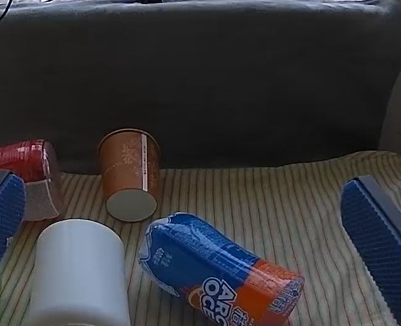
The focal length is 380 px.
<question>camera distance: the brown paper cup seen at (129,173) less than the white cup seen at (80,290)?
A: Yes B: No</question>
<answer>B: No</answer>
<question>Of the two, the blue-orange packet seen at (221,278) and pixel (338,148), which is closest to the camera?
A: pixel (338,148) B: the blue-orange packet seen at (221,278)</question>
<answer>B: the blue-orange packet seen at (221,278)</answer>
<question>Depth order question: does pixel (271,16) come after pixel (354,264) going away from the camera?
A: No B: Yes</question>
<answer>B: Yes</answer>
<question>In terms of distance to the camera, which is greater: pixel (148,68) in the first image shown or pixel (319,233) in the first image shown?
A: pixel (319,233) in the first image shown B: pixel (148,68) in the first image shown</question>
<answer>B: pixel (148,68) in the first image shown</answer>
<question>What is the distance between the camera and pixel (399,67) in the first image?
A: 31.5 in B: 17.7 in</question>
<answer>B: 17.7 in</answer>
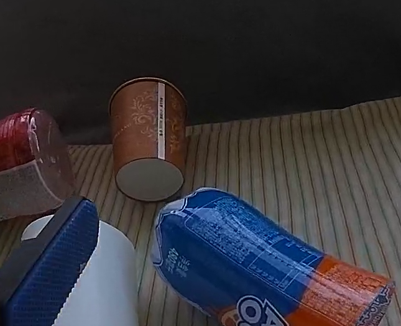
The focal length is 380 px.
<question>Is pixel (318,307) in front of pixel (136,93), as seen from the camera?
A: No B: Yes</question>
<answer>B: Yes</answer>
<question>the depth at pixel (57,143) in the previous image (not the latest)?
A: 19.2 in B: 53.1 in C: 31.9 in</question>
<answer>A: 19.2 in</answer>
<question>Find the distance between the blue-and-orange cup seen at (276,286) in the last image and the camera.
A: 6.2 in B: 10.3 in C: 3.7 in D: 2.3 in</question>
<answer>A: 6.2 in</answer>
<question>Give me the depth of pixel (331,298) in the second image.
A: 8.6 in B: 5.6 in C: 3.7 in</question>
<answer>B: 5.6 in</answer>
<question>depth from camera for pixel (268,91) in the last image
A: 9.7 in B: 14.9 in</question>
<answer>B: 14.9 in</answer>
